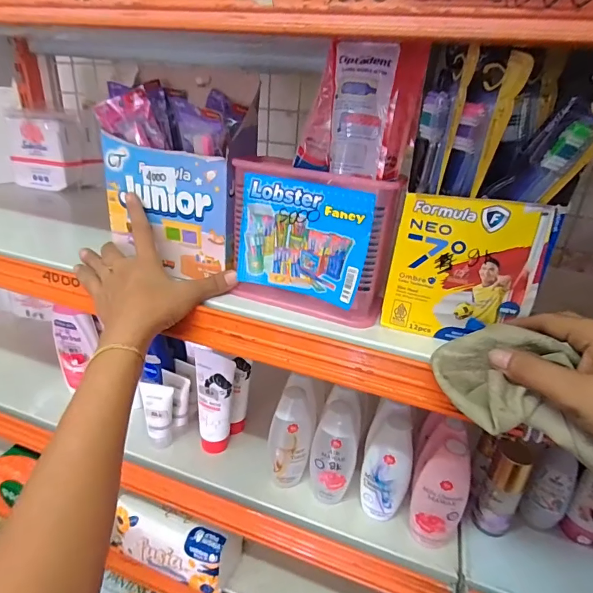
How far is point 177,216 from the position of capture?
1.284 ft

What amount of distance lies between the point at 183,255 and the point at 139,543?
0.434m

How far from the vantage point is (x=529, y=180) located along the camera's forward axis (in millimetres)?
284

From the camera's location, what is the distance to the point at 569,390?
23.9 cm

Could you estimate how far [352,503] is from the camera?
0.480m

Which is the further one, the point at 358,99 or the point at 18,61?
the point at 18,61

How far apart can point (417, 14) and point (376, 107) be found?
8.7cm

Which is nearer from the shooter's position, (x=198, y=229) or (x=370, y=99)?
(x=370, y=99)

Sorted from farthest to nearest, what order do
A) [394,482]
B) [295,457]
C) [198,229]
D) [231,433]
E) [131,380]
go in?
[231,433]
[295,457]
[394,482]
[198,229]
[131,380]

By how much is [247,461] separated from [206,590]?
0.189 metres

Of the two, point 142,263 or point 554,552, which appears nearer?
point 142,263

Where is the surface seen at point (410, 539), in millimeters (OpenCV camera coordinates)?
(128, 273, 447)

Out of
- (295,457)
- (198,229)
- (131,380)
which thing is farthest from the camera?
(295,457)

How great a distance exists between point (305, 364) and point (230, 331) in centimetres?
7.6

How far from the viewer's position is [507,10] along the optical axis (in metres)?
0.216

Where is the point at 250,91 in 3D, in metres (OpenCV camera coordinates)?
(-0.044, -0.200, 0.387)

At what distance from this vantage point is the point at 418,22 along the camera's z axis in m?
0.228

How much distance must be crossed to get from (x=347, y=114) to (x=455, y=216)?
0.117 meters

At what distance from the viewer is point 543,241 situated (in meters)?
0.295

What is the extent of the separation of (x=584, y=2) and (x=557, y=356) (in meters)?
0.203

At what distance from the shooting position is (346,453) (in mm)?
442

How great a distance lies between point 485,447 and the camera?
0.461m

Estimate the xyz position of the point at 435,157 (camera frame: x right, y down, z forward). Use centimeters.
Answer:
(10.2, -10.2, 29.2)
